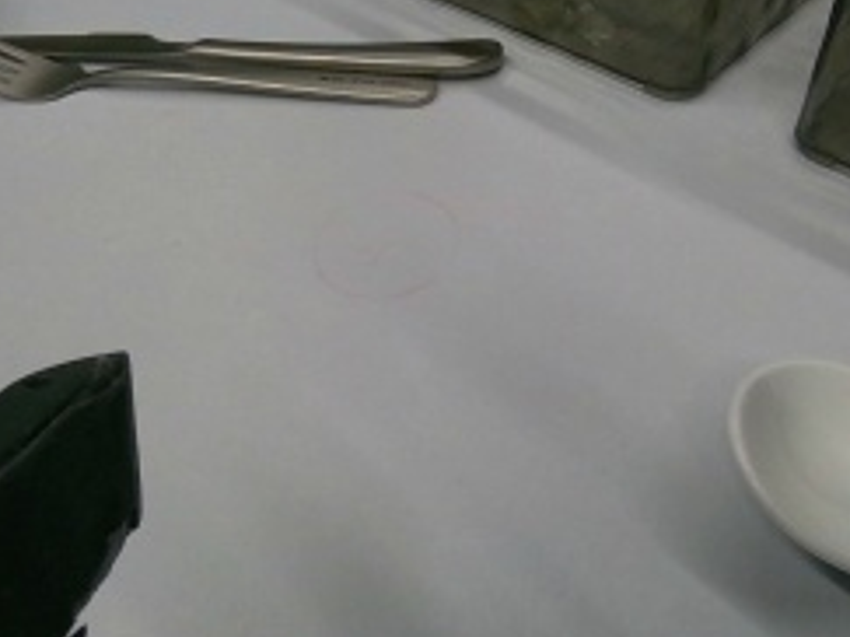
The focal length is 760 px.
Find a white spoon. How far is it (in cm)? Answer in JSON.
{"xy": [802, 414], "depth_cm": 14.5}
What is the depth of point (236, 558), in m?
0.152
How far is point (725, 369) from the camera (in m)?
0.165
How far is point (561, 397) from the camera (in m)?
0.166
